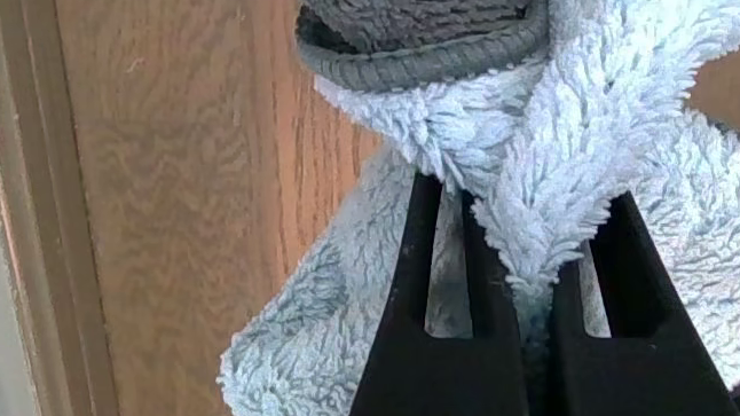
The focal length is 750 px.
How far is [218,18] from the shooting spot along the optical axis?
0.465 m

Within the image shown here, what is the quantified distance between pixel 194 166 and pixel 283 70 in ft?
0.308

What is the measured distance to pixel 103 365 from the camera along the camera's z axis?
59.3 centimetres

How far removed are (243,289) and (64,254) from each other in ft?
0.397

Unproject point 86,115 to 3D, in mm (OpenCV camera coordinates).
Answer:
(-183, -61, 503)

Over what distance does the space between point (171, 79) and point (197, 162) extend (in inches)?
2.32

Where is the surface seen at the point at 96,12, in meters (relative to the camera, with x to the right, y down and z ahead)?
(-0.167, -0.121, 0.468)

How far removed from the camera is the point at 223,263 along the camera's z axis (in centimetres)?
55.2

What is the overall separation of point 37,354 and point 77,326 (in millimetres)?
37

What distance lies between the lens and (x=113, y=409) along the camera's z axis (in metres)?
0.621

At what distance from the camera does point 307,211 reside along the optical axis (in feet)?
1.733

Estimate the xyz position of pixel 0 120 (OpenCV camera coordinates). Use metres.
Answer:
(-0.206, -0.050, 0.438)

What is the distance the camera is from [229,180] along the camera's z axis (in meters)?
0.520

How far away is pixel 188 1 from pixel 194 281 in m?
0.205

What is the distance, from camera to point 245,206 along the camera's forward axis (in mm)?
529

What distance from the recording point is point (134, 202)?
532mm

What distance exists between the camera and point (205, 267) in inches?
21.87

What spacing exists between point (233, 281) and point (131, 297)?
7.7cm
